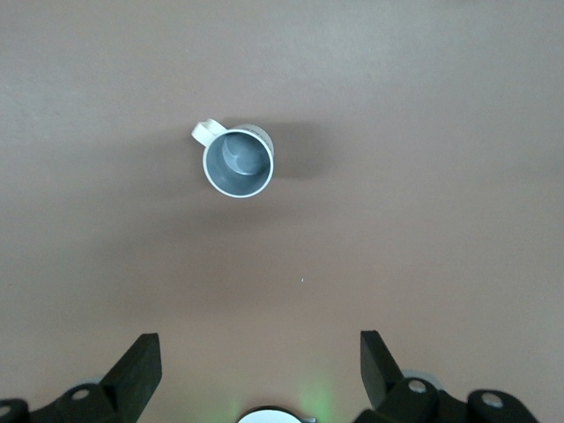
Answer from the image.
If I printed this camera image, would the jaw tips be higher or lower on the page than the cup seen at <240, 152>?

lower

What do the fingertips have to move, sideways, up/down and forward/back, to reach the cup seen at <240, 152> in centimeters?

4.9cm to the left; 10.8cm up; 33.6cm forward

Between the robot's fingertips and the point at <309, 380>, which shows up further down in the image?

the point at <309, 380>

